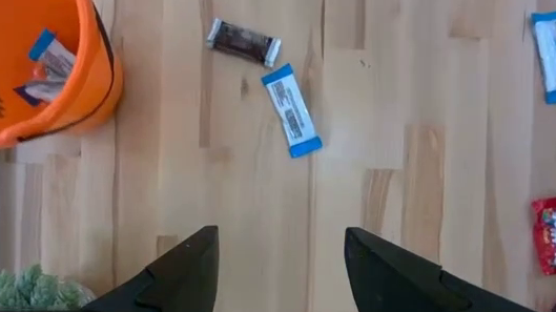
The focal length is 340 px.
As a diptych made by cutting this image in two, which panel omits the plant, right or left?
1: left
2: right
=> 2: right
To touch the brown Payday bar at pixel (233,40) and then the plant, should the gripper travel to the left or right?
1: left
2: right
=> 1: left
Which of the plant or the brown Payday bar leaves more empty space between itself and the top of the image?
1: the plant
2: the brown Payday bar
=> 1: the plant
If you spun the picture half a turn, which of the plant or the brown Payday bar would sit higher in the frame?
1: the plant
2: the brown Payday bar
=> 1: the plant
